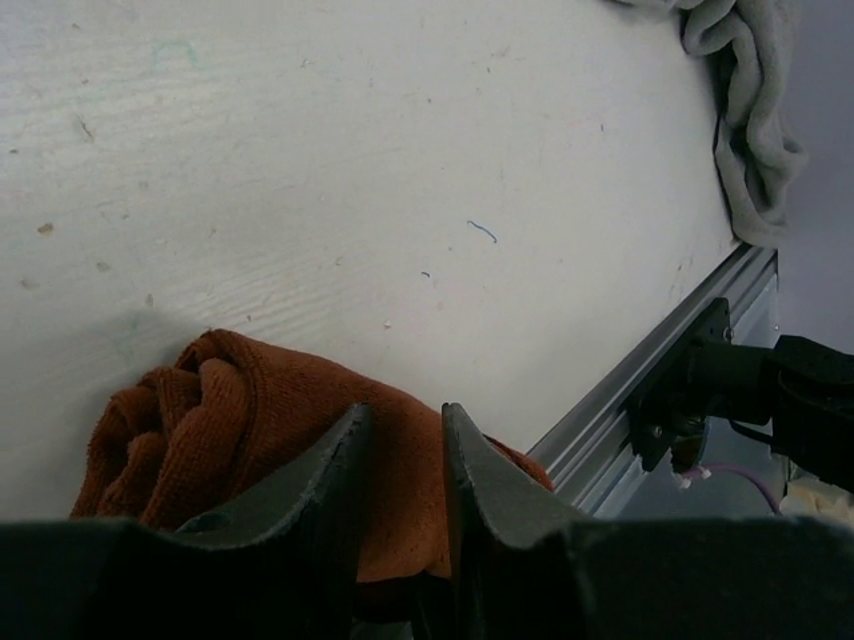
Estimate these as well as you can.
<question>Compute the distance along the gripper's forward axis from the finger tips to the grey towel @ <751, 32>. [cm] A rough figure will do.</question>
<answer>35 centimetres</answer>
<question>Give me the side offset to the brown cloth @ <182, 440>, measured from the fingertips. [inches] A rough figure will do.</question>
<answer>Left: 2 inches</answer>
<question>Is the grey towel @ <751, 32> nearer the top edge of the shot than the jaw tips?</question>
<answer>Yes</answer>
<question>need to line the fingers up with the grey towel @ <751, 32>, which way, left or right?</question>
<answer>Right</answer>
